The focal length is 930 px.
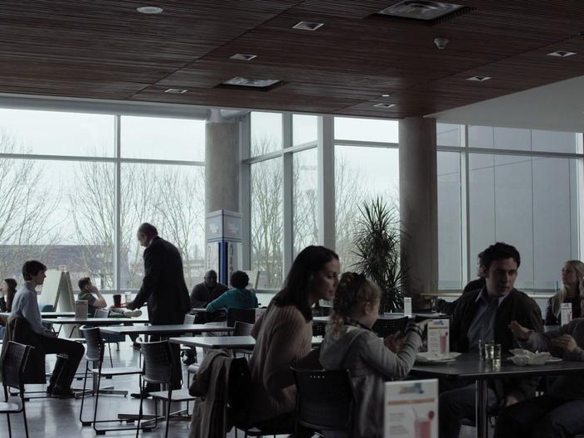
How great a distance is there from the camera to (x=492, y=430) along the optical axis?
7.27 m

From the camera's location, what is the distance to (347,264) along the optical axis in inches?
588

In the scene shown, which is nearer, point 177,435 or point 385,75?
point 177,435

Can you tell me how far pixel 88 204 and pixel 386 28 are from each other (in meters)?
10.6

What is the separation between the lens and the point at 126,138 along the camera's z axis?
17120 millimetres

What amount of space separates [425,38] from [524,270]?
383 inches

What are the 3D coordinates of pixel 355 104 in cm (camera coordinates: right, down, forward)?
(73, -133, 1076)

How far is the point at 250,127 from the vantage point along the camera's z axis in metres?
17.8

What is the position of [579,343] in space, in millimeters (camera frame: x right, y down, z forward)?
(1395, 602, 4547)

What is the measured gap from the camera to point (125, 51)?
26.3ft

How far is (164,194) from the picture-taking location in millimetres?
17405

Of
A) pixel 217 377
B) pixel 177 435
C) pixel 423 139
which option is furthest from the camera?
pixel 423 139

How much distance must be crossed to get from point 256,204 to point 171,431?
10.8 metres

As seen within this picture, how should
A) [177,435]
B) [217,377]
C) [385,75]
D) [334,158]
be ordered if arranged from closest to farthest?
[217,377] → [177,435] → [385,75] → [334,158]

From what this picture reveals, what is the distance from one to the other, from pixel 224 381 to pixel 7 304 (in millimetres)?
9667

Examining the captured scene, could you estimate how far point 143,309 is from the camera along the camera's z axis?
17.5m

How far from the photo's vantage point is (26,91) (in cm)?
983

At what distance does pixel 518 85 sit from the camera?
9824mm

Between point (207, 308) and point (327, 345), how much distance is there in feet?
21.2

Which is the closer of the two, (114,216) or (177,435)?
(177,435)

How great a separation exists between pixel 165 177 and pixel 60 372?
8.77 m

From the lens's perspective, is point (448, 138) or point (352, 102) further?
point (448, 138)

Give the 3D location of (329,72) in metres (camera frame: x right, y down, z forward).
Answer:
(0.36, -1.42, 8.98)
